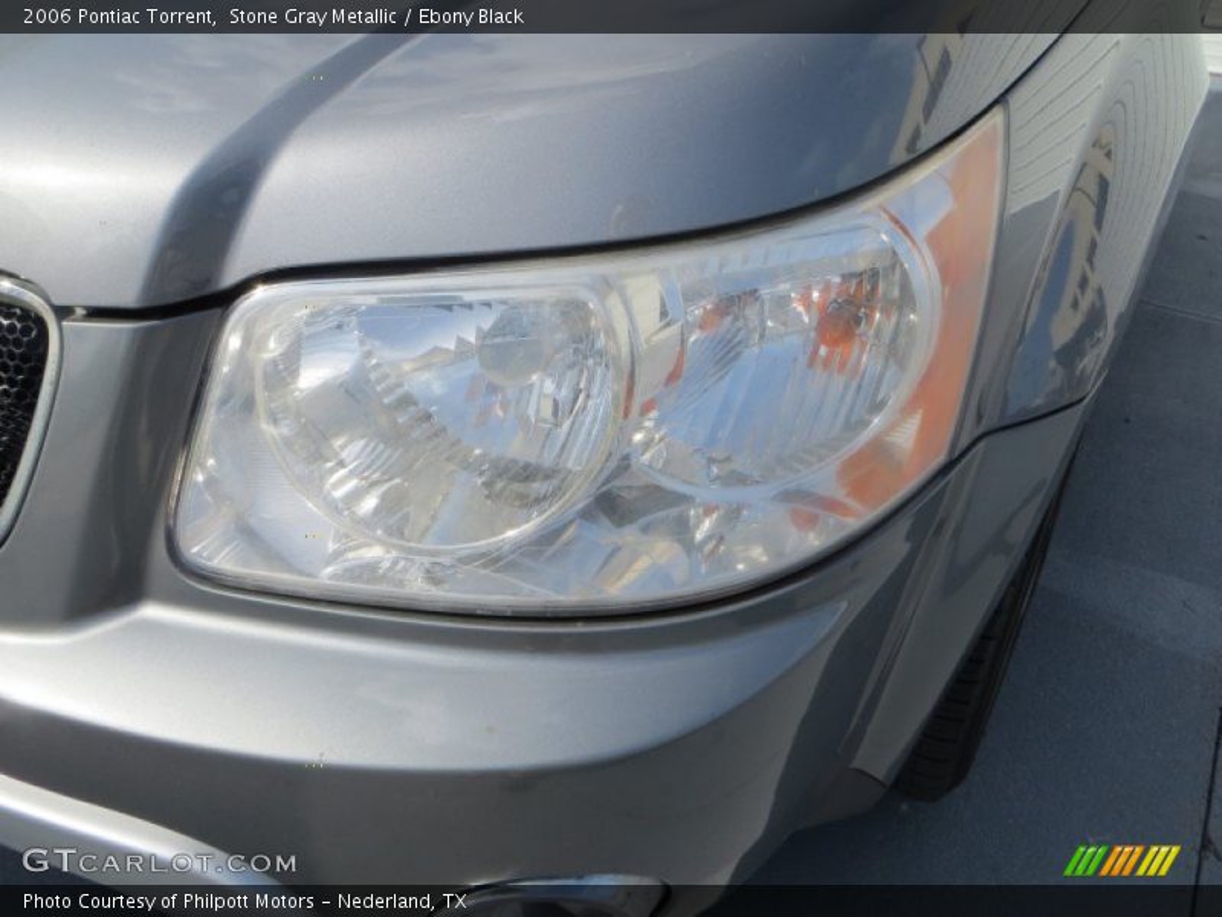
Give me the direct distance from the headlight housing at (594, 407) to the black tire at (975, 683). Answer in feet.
1.6 feet.

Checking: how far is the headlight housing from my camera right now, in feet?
3.4 feet.

